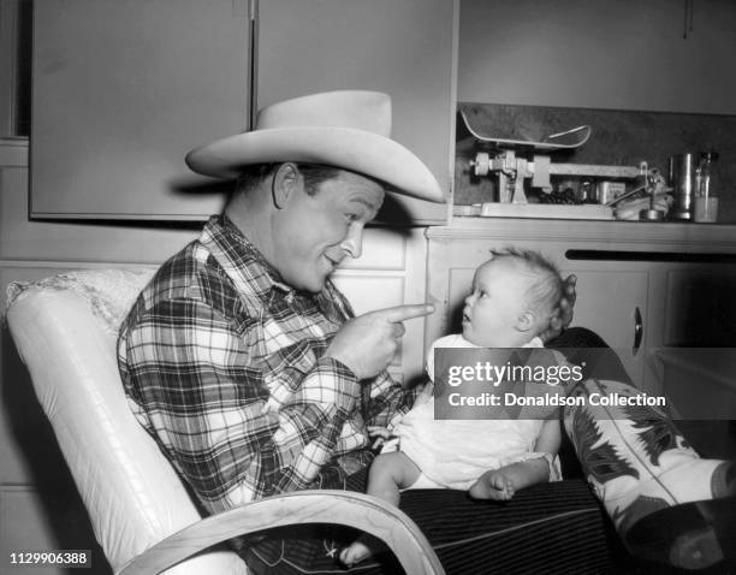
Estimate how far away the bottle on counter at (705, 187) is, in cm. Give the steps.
Endpoints: (708, 150), (704, 223)
Real span ≈ 22.7 cm
Span in the image = √((708 - 704)² + (223 - 150)²) = 73 px
Focal length ≈ 600 px
Distance from the camera = focal length × real span / span in the image = 600 × 22.7 / 73 = 186.6 cm
